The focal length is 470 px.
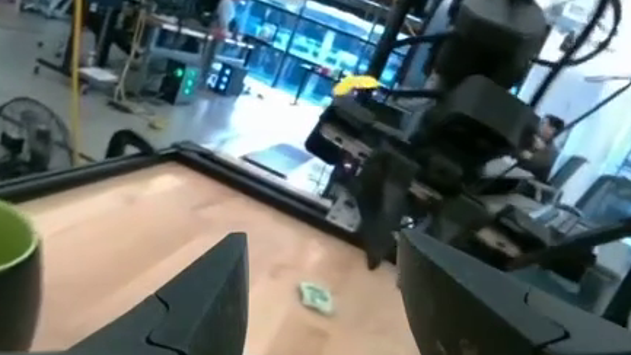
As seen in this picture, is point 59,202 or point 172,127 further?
point 172,127

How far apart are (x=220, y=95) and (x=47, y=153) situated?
356.2 centimetres

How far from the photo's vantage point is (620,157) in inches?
172.61

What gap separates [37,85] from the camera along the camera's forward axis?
360.7 cm

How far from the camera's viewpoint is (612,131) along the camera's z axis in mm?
4457

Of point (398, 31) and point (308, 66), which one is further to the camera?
point (308, 66)

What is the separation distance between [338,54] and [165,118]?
6.637 ft

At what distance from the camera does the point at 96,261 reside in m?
0.440

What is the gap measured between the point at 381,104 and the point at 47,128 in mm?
1621

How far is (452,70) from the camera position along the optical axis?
362 mm

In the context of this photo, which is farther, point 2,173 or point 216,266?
point 2,173

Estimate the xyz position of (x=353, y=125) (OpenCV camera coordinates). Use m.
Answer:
(0.026, -0.037, 0.338)

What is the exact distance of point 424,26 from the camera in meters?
1.205

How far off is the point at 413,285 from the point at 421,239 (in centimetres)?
1.0

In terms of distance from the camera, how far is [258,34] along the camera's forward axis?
4994mm

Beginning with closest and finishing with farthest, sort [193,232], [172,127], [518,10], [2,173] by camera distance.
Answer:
[518,10]
[193,232]
[2,173]
[172,127]

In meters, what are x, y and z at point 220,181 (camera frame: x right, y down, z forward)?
(-0.162, 0.006, 0.795)

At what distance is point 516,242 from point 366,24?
15.929 feet

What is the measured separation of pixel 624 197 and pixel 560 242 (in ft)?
6.046

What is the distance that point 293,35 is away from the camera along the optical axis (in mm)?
4977

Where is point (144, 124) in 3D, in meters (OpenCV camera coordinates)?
(-1.378, -0.429, 3.695)

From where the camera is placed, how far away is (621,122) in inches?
173.92

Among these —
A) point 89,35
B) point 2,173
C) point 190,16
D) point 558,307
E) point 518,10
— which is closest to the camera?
point 558,307
